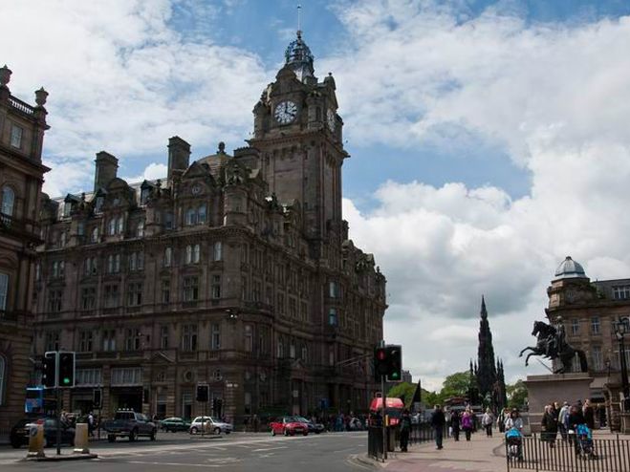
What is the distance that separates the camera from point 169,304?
72069 mm

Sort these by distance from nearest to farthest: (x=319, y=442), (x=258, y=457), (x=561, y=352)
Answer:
(x=258, y=457)
(x=561, y=352)
(x=319, y=442)

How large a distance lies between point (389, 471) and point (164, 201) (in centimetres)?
5757

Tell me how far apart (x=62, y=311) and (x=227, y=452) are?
171 feet

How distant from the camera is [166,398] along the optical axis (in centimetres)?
6957

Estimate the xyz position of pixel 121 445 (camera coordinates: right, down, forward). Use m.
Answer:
(-10.09, 10.96, 37.41)

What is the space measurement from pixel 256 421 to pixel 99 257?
83.8ft

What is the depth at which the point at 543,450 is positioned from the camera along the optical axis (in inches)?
962

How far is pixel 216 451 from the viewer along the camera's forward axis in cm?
3181

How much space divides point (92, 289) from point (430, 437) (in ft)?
144

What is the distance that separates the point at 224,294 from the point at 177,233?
28.6 feet

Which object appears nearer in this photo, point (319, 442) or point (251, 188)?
point (319, 442)

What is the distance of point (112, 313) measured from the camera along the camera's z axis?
2935 inches

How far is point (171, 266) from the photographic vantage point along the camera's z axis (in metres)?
72.8

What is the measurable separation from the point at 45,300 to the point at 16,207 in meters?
34.4

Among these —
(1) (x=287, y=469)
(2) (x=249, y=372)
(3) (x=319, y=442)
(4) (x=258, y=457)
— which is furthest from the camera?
(2) (x=249, y=372)

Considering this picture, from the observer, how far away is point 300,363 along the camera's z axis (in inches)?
3041

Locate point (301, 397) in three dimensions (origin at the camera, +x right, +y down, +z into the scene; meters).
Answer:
(-1.47, 17.64, 78.18)

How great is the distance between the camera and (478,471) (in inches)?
804

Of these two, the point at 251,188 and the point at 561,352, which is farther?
the point at 251,188

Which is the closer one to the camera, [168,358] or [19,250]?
[19,250]

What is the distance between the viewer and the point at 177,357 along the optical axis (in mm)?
70083

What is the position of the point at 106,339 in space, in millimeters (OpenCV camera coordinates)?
(-21713, 10801, 74540)
